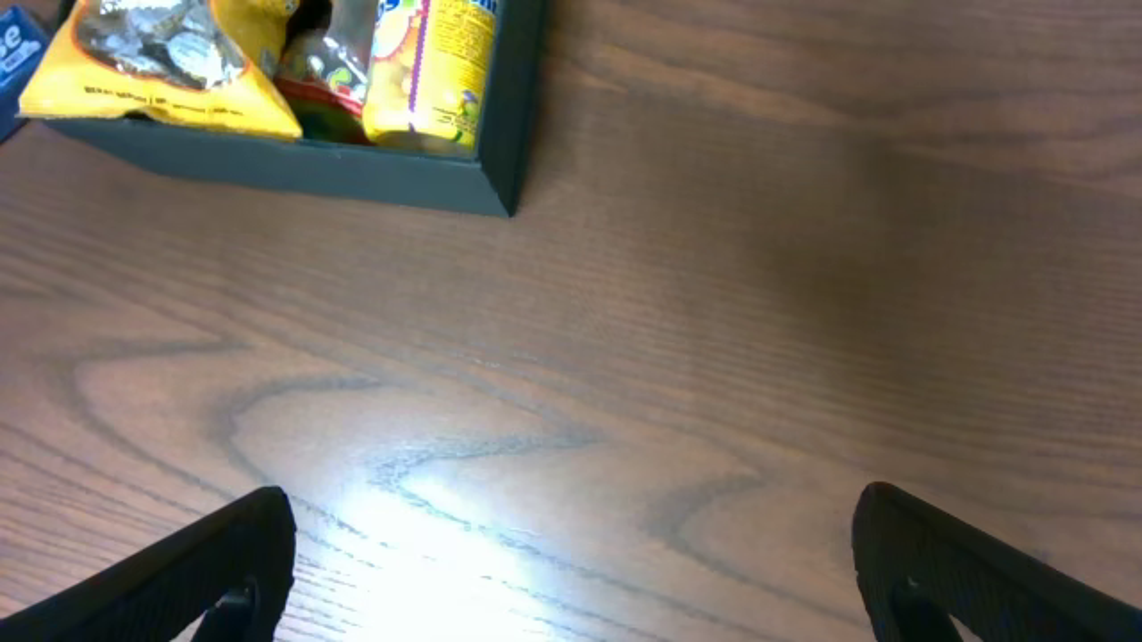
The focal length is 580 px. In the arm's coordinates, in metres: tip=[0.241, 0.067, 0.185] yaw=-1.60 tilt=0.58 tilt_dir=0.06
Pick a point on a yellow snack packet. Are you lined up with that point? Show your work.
Yellow snack packet: at (165, 59)
Where the gripper would land: (590, 448)
Offset right in the picture: about -0.177 m
Offset up in the picture: about 0.163 m
Picture right, in the arm's axes = (cos(yaw), sin(yaw)) = (cos(-1.60), sin(-1.60)) = (-0.029, -1.000)
Picture up, in the arm's axes = (-sin(yaw), cos(yaw)) = (1.000, -0.029)
Move = offset right * picture right + offset up * picture up = -0.177 * (-0.029, -1.000) + 0.163 * (1.000, -0.029) = (0.168, 0.172) m
Target = tip + move = (0.241, 0.067) + (0.168, 0.172) = (0.409, 0.239) m
Distance to move = sqrt(0.168^2 + 0.172^2) = 0.240 m
Lined up (within 0.02 m)? 0.240 >= 0.02, so no
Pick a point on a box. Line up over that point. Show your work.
Box: at (470, 184)
Where the gripper would land: (590, 448)
Offset right in the picture: about -0.052 m
Offset up in the picture: about 0.117 m
Picture right, in the arm's axes = (cos(yaw), sin(yaw)) = (cos(-1.60), sin(-1.60)) = (-0.029, -1.000)
Picture up, in the arm's axes = (-sin(yaw), cos(yaw)) = (1.000, -0.029)
Move = offset right * picture right + offset up * picture up = -0.052 * (-0.029, -1.000) + 0.117 * (1.000, -0.029) = (0.119, 0.049) m
Target = tip + move = (0.241, 0.067) + (0.119, 0.049) = (0.360, 0.116) m
Distance to move = sqrt(0.119^2 + 0.049^2) = 0.129 m
Already lined up (within 0.02 m)? 0.129 >= 0.02, so no
